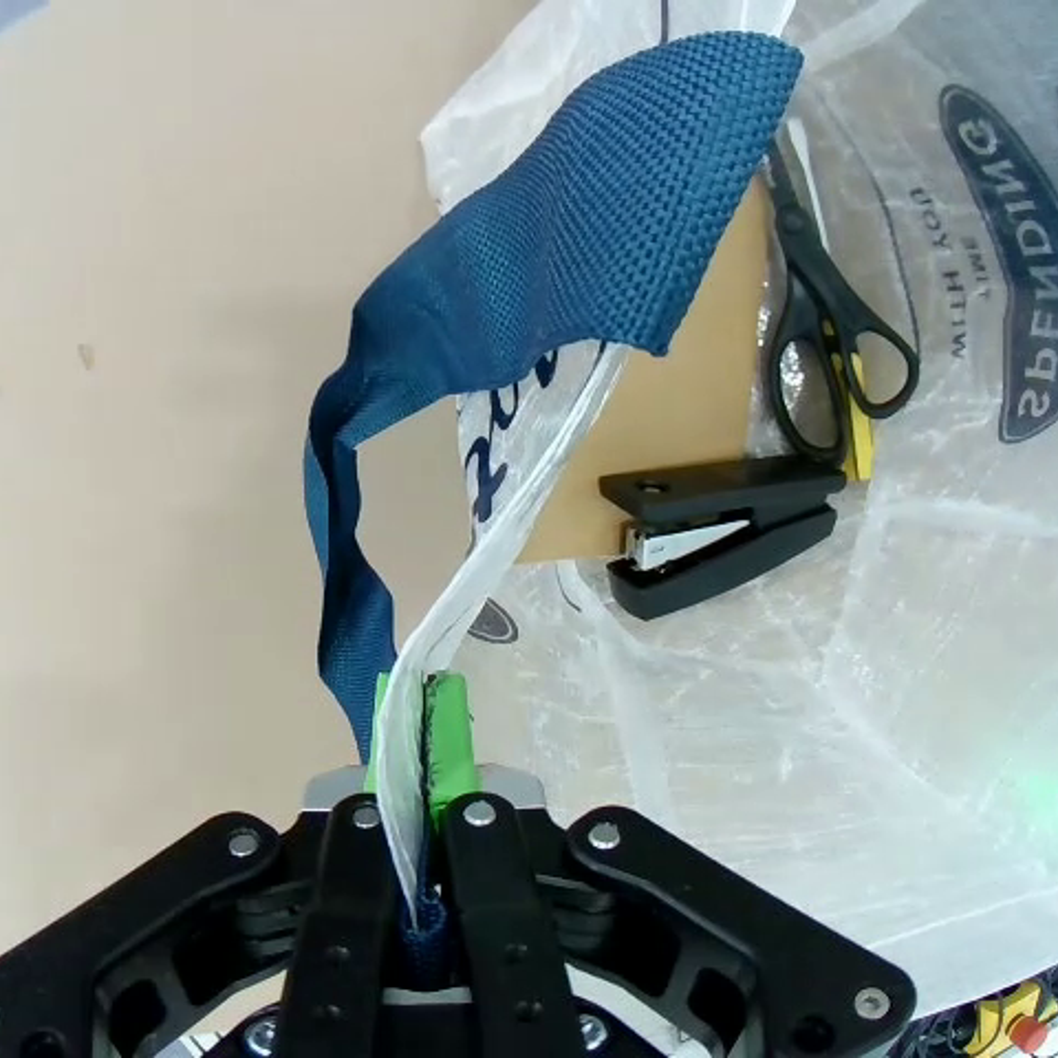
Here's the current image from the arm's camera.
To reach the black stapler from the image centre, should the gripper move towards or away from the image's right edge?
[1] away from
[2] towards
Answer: 2
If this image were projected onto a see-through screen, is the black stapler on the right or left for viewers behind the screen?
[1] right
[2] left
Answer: 2
